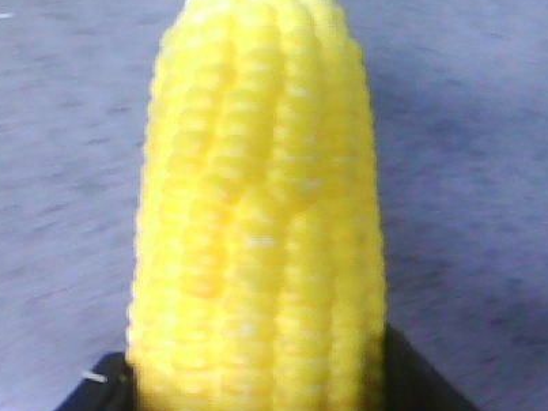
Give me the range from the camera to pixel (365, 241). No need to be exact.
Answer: It's roughly 11 centimeters from the lens.
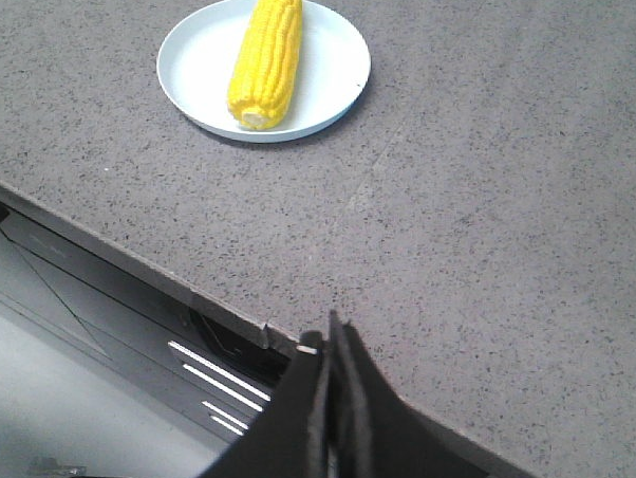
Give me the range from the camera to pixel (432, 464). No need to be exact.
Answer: It's roughly 7 centimeters from the lens.
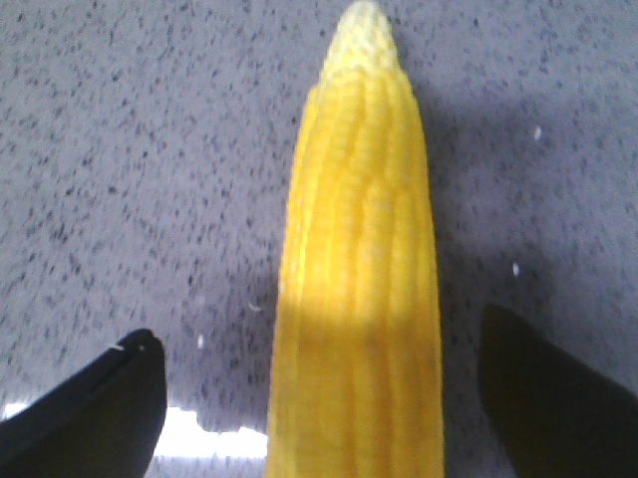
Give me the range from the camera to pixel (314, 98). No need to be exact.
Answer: It's roughly 16 centimeters from the lens.
